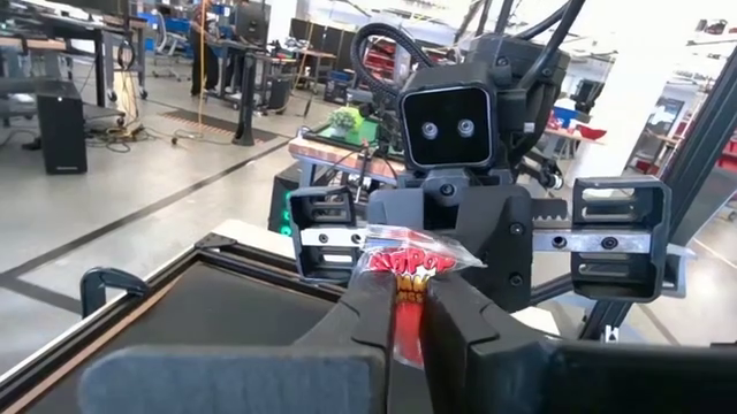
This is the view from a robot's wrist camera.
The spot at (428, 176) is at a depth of 19.2 cm.
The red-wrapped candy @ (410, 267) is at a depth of 9.4 cm.
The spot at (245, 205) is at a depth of 297.6 cm.
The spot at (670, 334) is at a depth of 250.2 cm.
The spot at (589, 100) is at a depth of 476.3 cm.
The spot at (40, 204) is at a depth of 237.8 cm.
